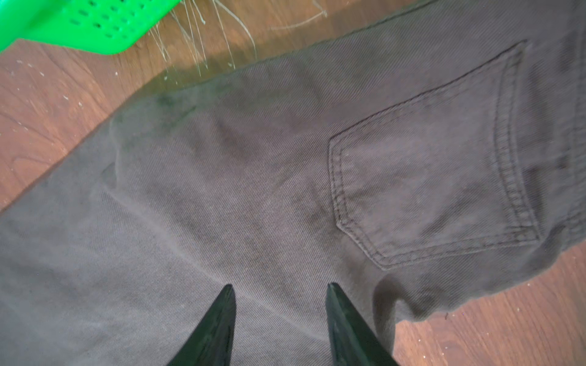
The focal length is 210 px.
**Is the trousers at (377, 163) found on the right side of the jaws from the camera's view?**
Yes.

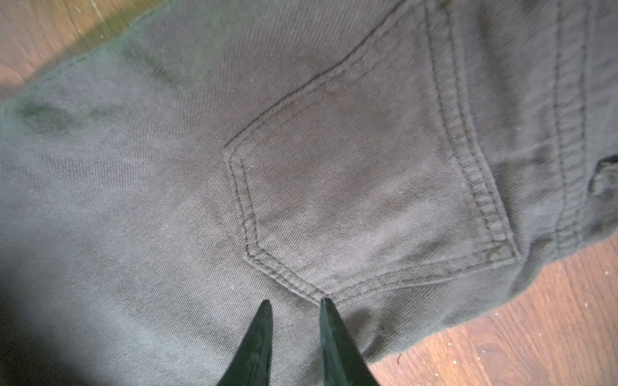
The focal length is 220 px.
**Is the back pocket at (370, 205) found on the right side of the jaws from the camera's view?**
Yes.

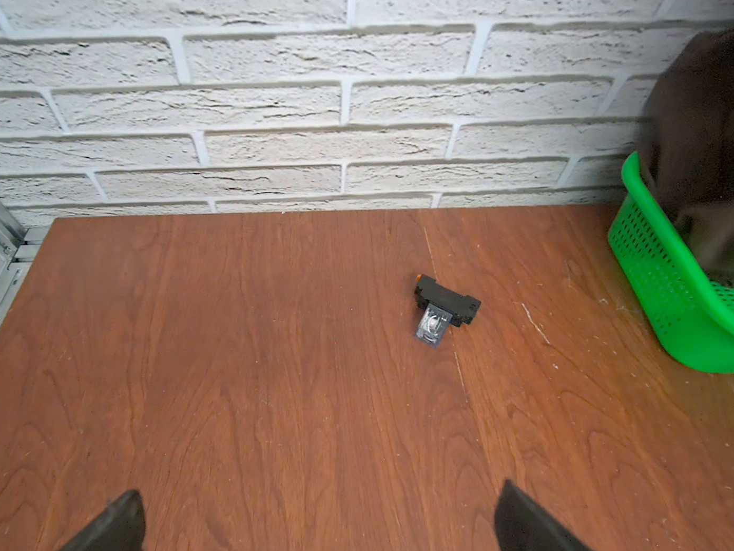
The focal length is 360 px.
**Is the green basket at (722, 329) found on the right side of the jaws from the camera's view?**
Yes.

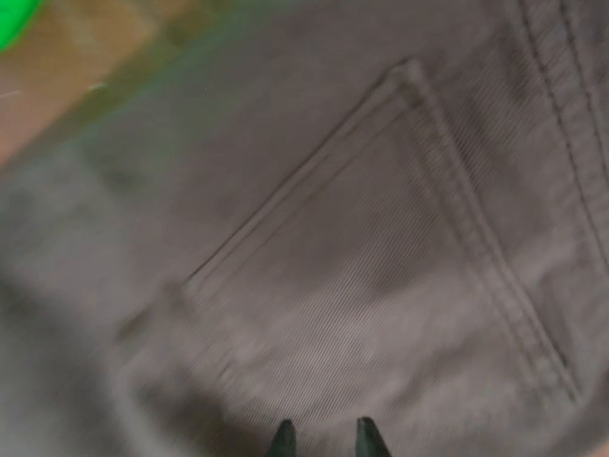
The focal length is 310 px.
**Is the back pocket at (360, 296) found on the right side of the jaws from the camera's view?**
Yes.

